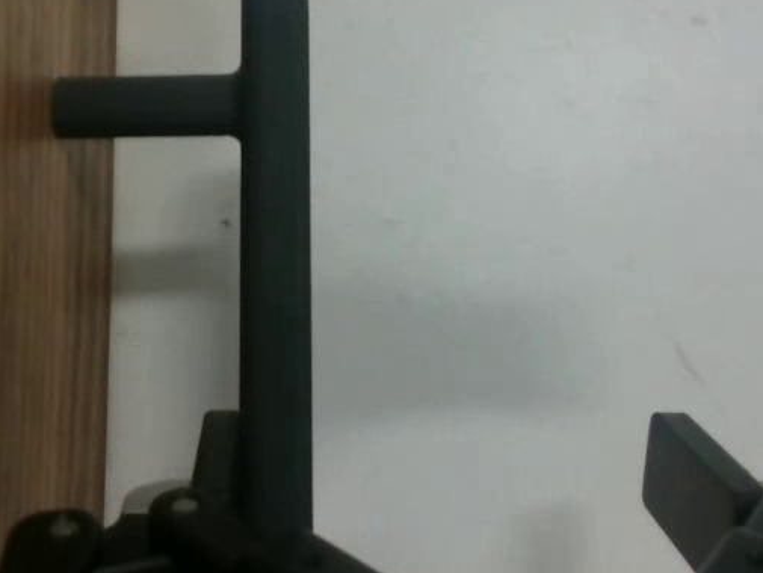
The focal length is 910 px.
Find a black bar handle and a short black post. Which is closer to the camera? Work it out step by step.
Black bar handle: at (275, 259), depth ≈ 15.1 cm
Short black post: at (142, 106), depth ≈ 17.3 cm
Depths: 15.1 < 17.3
Closer: black bar handle
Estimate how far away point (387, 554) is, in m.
0.25
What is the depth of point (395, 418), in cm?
25.3
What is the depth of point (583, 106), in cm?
26.3
